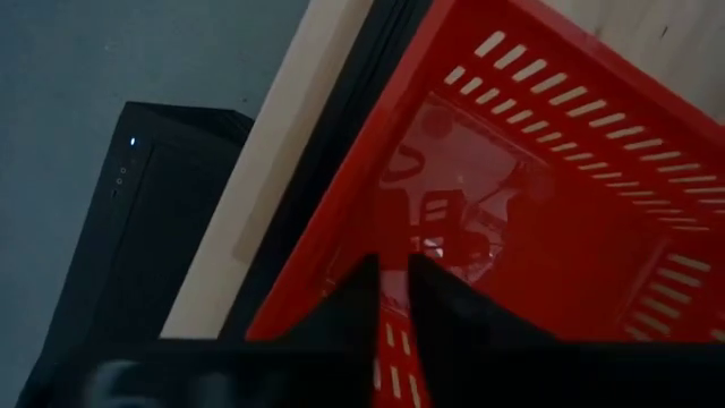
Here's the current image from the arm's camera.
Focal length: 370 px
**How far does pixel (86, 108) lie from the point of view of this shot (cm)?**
64.4 cm

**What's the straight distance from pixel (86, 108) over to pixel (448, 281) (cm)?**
78.4 cm

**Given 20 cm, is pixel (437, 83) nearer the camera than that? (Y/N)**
Y

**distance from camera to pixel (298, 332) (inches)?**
2.4 in

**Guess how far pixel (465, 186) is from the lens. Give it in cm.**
14.1 cm

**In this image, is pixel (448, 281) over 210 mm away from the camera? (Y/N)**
N

